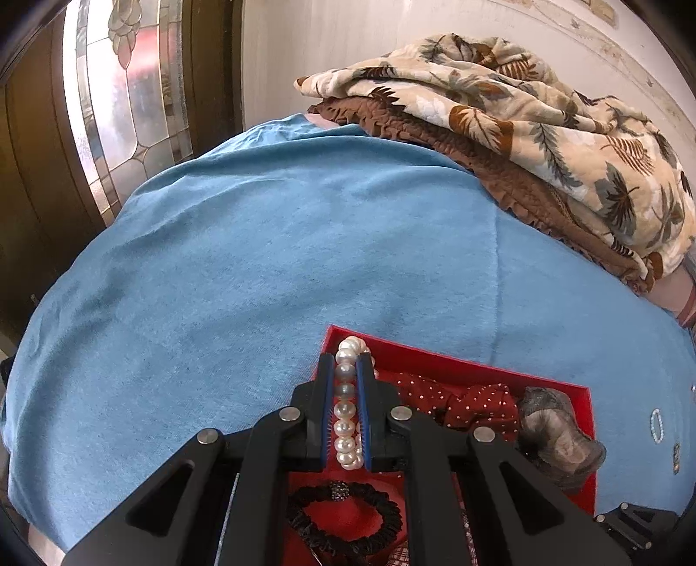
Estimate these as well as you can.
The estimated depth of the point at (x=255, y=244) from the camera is 0.253 meters.
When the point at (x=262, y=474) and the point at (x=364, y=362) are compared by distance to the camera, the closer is the point at (x=262, y=474).
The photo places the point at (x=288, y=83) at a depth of 0.695 meters.
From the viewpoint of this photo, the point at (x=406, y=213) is 0.325 meters away.
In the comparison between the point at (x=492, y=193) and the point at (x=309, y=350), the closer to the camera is the point at (x=309, y=350).
